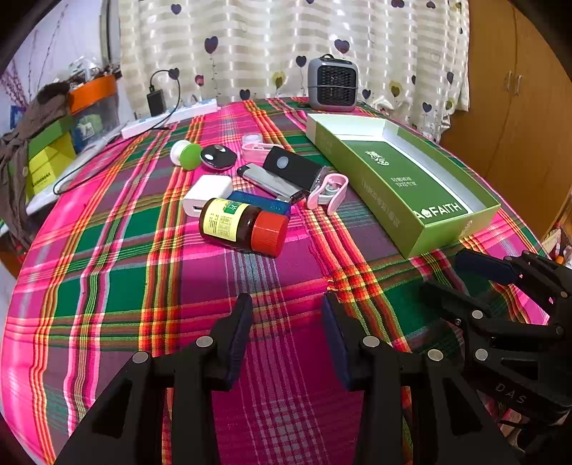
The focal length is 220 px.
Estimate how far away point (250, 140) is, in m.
0.260
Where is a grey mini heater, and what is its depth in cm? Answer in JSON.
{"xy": [332, 78], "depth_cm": 37.5}
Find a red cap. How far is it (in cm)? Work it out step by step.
Position in the image: (271, 226)
Opposite edges: (263, 253), (274, 213)
Size in pixels = √((274 − 263)² + (253 − 213)²) = 41 px
True size ≈ 2.6 cm
Depth = focal length × true size / size in pixels = 220 × 2.6 / 41 = 14.0 cm
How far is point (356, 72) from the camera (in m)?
0.371
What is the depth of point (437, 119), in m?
0.725
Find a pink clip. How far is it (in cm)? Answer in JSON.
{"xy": [334, 178], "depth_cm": 19.8}
